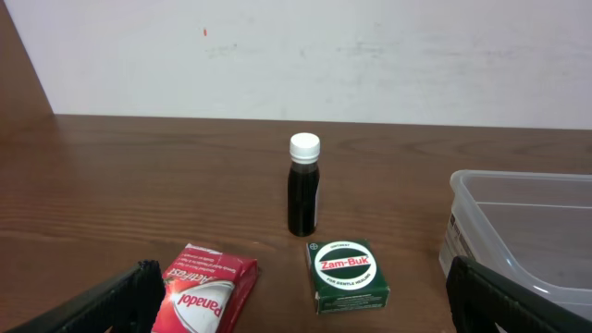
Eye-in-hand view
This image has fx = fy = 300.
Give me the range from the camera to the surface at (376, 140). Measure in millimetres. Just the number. 553
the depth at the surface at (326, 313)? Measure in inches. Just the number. 10.4
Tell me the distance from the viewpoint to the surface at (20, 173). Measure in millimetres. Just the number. 450
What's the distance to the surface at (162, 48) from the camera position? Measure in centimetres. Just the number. 56.5
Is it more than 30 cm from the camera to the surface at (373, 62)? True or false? true
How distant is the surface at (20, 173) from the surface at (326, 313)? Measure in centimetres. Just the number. 49.8
